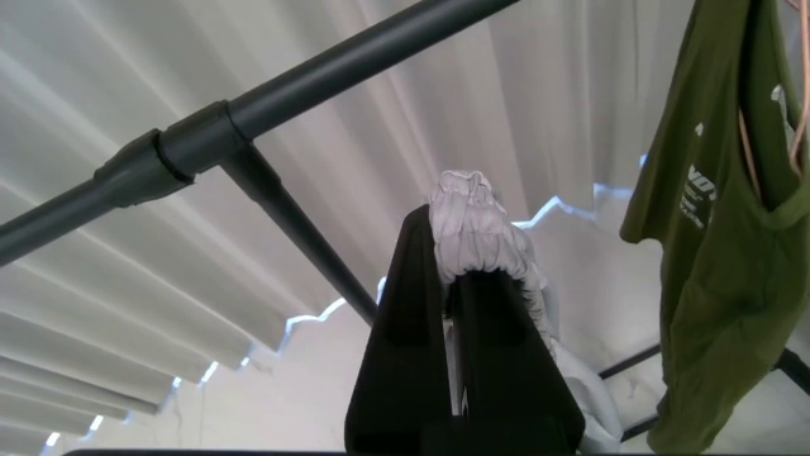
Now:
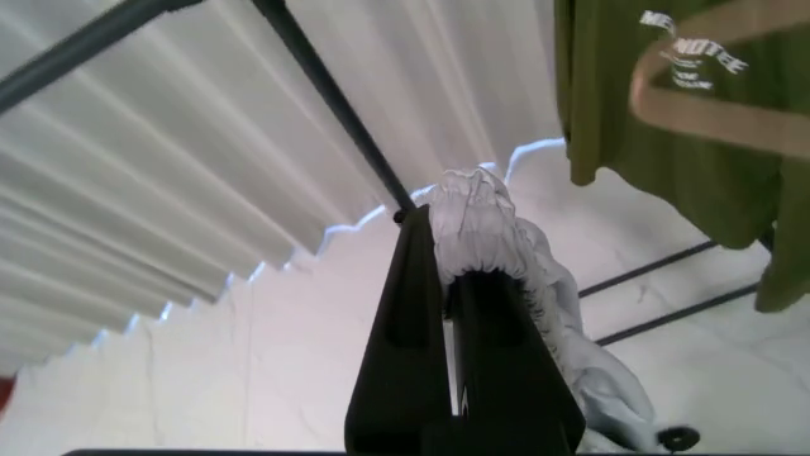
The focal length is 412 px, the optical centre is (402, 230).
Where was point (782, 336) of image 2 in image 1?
[780, 434]
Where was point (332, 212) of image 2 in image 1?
[295, 303]
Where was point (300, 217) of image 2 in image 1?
[259, 311]
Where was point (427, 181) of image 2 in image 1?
hidden
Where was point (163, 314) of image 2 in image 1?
[90, 430]
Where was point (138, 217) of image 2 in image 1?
[66, 327]
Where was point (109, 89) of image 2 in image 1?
[35, 193]
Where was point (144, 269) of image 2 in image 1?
[71, 383]
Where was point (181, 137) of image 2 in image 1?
[123, 239]
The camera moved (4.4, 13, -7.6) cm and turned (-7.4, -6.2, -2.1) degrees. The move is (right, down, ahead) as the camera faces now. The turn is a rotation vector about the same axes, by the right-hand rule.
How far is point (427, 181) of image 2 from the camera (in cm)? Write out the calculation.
Same point in image 1: hidden, so can't triangulate
Estimated depth ≈ 154.6 cm
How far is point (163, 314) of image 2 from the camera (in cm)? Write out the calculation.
Same point in image 1: (90, 430)
Lens distortion: small
Corrected for the turn = (90, 430) rotated by (7.4, 6.2, 2.1) degrees = (162, 347)
Disparity in y = 347 - 314 = 33 px
Pixels from centre = 347 - 230 = 117 px
Depth = (focal length * move down - pixels from centre * move ahead) / disparity = (412 * 13 - 117 * (-7.6)) / 33 = (5356 - (-889.2)) / 33 = 6245.2 / 33 = 189.2 cm
